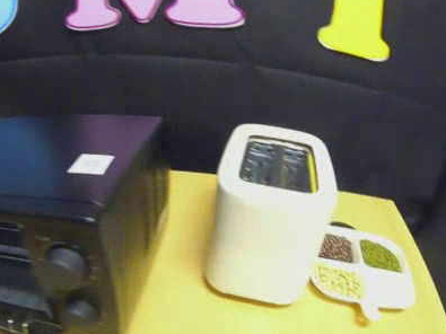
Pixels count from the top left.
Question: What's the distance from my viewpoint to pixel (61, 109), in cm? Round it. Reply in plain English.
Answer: I'd estimate 79 cm.

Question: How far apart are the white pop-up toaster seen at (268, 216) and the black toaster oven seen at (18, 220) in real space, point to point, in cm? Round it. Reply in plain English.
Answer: I get 23 cm.

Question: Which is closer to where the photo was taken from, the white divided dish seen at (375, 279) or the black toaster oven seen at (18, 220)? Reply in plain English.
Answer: The black toaster oven is closer.

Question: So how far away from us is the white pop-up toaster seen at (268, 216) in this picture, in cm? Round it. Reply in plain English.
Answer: The depth is 36 cm.

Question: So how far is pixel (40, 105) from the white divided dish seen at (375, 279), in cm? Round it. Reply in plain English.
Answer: Close to 77 cm.

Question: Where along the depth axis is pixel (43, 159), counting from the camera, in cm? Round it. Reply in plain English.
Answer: Roughly 32 cm from the viewpoint.

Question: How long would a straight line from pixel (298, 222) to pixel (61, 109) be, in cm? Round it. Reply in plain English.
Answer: ~65 cm

